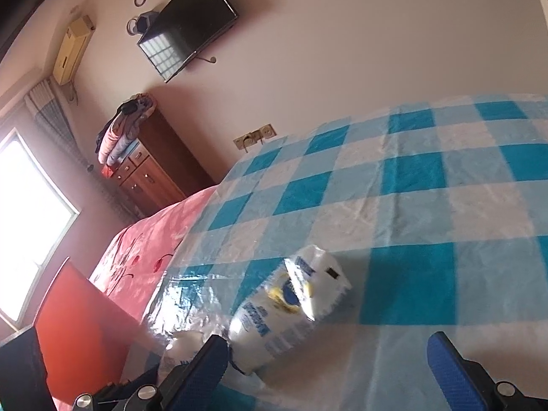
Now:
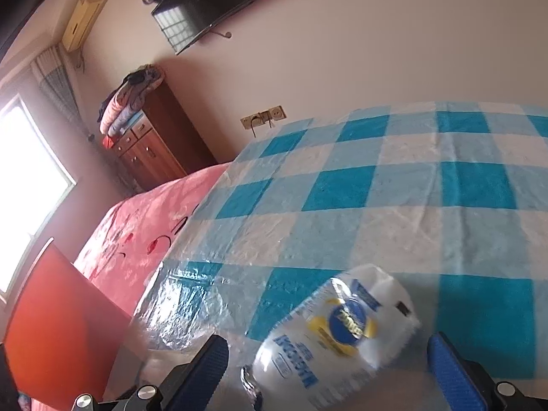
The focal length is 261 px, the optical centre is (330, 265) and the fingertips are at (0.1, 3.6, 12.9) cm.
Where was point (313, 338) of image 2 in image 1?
[270, 303]
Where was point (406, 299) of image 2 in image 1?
[336, 266]
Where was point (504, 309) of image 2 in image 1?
[426, 269]
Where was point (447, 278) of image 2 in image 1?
[377, 250]
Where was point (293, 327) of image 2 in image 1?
[257, 297]
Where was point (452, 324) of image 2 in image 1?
[380, 285]
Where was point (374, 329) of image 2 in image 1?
[311, 290]
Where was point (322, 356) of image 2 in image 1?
[275, 314]
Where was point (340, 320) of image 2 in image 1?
[289, 288]
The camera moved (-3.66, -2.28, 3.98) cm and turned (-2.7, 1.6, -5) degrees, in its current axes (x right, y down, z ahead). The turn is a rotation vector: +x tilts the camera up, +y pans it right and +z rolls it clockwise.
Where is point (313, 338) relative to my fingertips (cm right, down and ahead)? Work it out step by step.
Match in image 1: (270, 303)
Lens distortion: small
Corrected for the turn = (270, 303) rotated by (2.7, -1.6, 5) degrees = (260, 285)
Parallax in x = 260 - 313 = -53 px
Pixels from centre = 260 - 330 = -70 px
Depth = (focal length * move right - pixels from centre * move ahead) / parallax = (261 * (-3.66) - (-70) * 3.98) / (-53) = (-955.26 - (-278.6)) / (-53) = -676.66 / (-53) = 12.8 cm
Right of the camera = (x - centre x) * depth / focal length = (313 - 330) * 12.8 / 261 = -0.8 cm
Down from the camera = (y - centre y) * depth / focal length = (338 - 265) * 12.8 / 261 = 3.6 cm
Offset = (right, down, depth) - fingertips = (-0.8, 3.6, 12.8) - (0.1, 3.6, 12.9) = (-0.9, 0.0, -0.1) cm
Would the fingertips close on that exact spot? yes
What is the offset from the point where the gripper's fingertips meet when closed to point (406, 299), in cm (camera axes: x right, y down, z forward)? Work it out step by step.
Match in image 1: (336, 266)
Lens distortion: small
Corrected for the turn = (336, 266) rotated by (2.7, -1.6, 5) degrees = (329, 254)
Parallax in x = 329 - 406 = -77 px
Pixels from centre = 329 - 330 = -1 px
Depth = (focal length * move right - pixels from centre * move ahead) / parallax = (261 * (-3.66) - (-1) * 3.98) / (-77) = (-955.26 - (-3.98)) / (-77) = -951.28 / (-77) = 12.4 cm
Right of the camera ≈ 3.8 cm
Down from the camera ≈ 1.7 cm
Offset = (right, down, depth) - fingertips = (3.8, 1.7, 12.4) - (0.1, 3.6, 12.9) = (3.7, -1.9, -0.5) cm
Would the fingertips close on that exact spot? no
